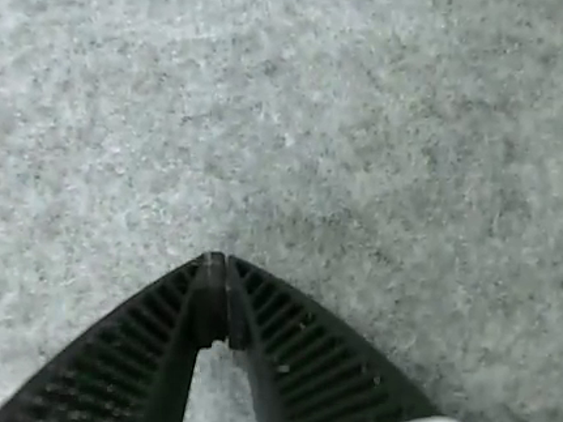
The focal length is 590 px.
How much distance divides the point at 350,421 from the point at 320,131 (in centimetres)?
6.8

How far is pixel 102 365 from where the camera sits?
0.093m

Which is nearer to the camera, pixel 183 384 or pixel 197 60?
pixel 183 384

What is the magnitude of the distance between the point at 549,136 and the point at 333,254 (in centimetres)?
5.5

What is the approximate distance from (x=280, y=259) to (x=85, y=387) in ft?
0.180

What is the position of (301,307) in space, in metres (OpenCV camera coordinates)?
(0.003, 0.017, 0.109)

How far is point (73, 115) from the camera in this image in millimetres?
133

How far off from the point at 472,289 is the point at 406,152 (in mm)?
33

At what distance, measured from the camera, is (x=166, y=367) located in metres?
0.094

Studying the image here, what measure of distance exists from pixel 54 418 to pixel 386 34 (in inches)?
4.03

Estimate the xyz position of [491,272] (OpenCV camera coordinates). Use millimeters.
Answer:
(46, 13, 134)

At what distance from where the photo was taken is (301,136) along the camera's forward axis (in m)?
0.134

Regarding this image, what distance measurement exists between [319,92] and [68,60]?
0.058 metres

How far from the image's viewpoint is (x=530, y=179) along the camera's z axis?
0.135 m

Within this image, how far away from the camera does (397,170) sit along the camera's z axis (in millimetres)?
134

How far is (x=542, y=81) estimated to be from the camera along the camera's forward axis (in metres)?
0.135

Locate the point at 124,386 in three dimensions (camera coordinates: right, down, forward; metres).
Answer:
(-0.023, 0.026, 0.090)

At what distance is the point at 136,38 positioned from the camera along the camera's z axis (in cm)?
13.4

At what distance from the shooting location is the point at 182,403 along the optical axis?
103 mm

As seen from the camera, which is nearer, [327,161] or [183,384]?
[183,384]

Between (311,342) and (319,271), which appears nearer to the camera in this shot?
(311,342)
